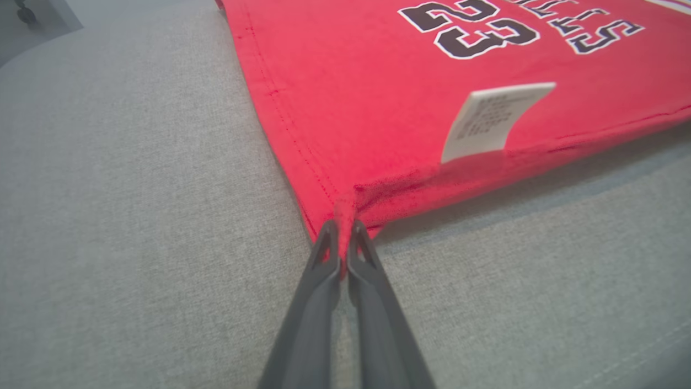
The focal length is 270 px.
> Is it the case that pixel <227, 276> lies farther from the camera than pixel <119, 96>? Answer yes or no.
no
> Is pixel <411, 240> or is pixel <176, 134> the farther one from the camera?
Pixel <176, 134> is farther.
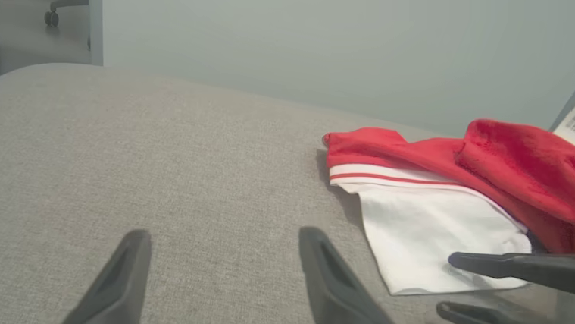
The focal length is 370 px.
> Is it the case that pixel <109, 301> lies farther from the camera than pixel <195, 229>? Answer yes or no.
no
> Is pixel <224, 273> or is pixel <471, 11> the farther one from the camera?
Pixel <471, 11> is farther.
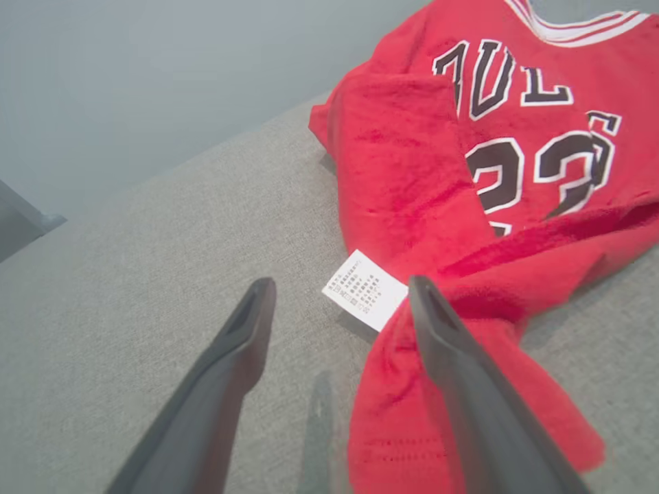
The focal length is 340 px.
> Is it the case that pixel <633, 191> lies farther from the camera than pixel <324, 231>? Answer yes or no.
no
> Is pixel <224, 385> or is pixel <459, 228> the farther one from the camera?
Pixel <459, 228> is farther.
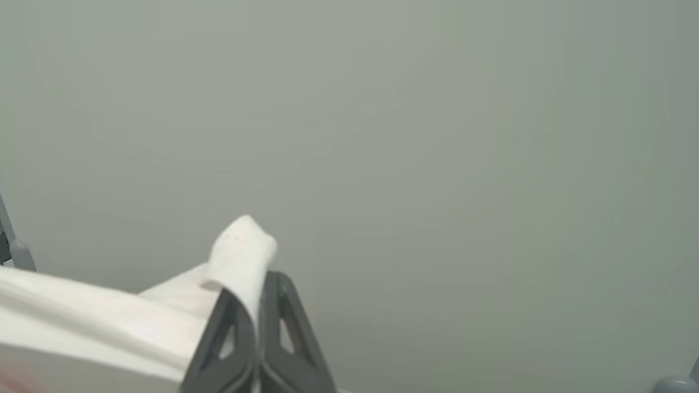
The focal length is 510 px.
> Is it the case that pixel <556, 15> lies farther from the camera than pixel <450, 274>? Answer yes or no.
no
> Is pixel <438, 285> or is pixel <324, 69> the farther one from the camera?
Pixel <438, 285> is farther.
